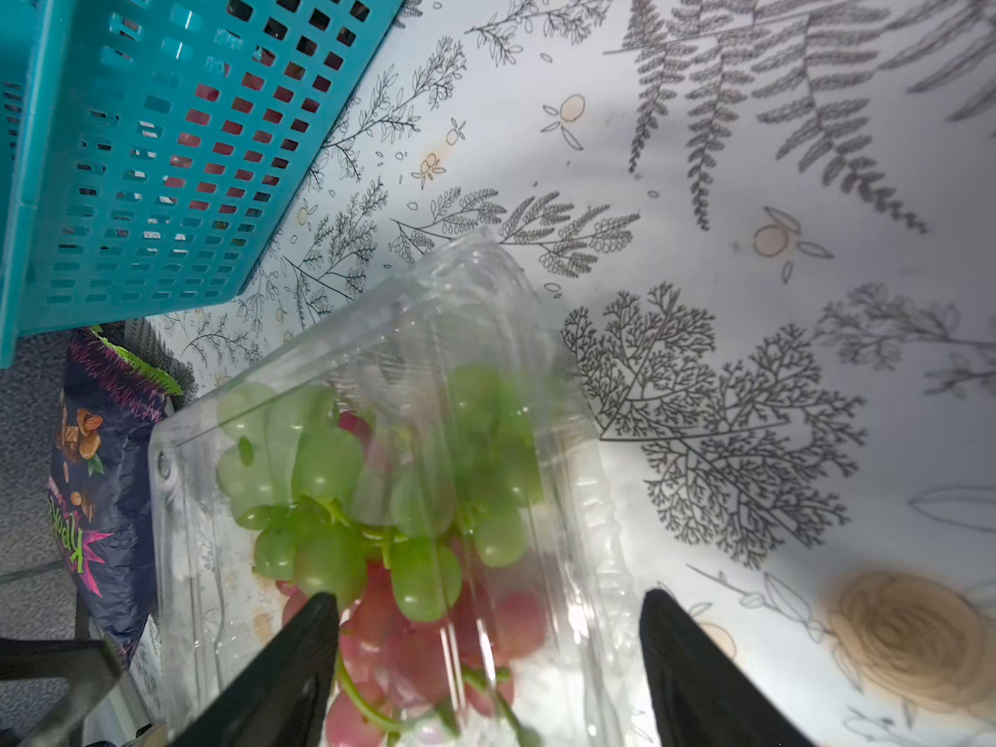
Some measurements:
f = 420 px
**Question:** Ignoring left-right and up-down, how far ahead of the fingers along the tool axis is the teal basket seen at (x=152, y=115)? Measure in cm.
**Answer:** 11.6

**Question:** Calculate the end-effector-frame translation, excluding approach, that aligns the gripper with the teal basket. Measure in cm. Positive means right and down.
**Answer:** (-12.5, -10.0)

